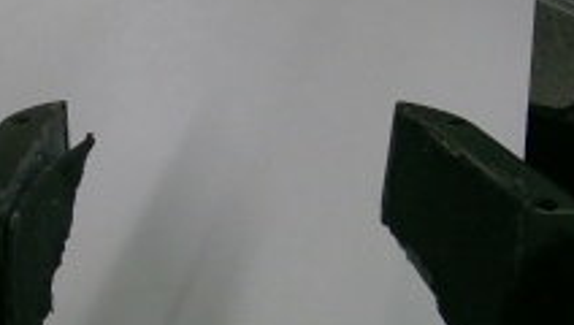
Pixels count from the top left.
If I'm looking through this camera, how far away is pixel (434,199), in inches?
About 3.7 in.
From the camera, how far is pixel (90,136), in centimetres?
About 16.9 cm.
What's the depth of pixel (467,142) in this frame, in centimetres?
About 9.1 cm.
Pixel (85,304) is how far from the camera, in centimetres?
About 16.2 cm.
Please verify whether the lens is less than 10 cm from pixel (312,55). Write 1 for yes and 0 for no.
0
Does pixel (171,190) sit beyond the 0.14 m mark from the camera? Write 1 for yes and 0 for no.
1
